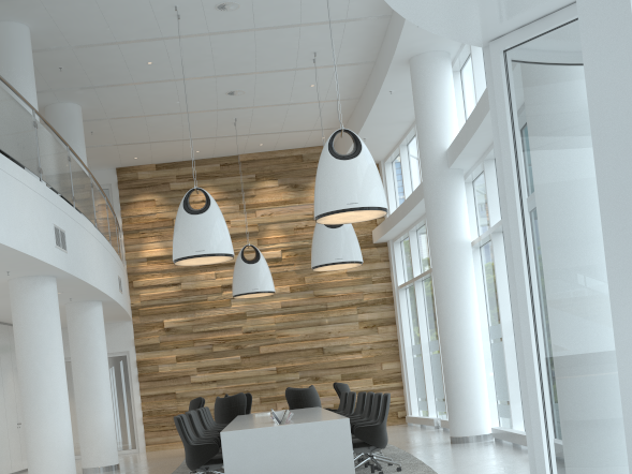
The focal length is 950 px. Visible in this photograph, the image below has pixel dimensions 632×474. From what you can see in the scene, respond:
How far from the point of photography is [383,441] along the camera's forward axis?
11.1m

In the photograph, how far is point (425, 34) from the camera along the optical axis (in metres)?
14.7

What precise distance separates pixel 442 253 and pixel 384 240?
727 centimetres

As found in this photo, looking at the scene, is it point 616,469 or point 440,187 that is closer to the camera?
point 616,469

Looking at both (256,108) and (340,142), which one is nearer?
(256,108)

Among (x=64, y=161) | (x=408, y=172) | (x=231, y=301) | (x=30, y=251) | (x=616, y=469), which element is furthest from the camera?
(x=231, y=301)

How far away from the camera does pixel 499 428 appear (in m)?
14.1

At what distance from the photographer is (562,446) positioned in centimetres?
549

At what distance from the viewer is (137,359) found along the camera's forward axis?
22.0m

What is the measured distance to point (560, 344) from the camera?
5.53m

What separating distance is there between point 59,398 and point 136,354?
8947 millimetres

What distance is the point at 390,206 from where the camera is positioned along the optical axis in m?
22.4

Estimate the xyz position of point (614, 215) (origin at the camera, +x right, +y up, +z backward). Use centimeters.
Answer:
(87, 6, -281)

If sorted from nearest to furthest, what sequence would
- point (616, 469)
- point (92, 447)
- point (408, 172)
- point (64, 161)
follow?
1. point (616, 469)
2. point (64, 161)
3. point (92, 447)
4. point (408, 172)

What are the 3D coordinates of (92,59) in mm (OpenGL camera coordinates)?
(-3562, 2798, -15687)

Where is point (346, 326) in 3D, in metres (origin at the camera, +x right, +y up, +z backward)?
(0.71, -2.09, -22.23)

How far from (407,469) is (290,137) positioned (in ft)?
38.3

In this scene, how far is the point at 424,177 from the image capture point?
50.5 ft

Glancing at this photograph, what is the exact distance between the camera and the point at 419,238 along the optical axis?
20555 mm

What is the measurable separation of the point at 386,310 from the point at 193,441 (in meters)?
11.1

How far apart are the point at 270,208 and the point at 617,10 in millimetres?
19863

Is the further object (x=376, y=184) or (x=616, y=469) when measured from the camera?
(x=376, y=184)

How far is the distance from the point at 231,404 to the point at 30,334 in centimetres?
542
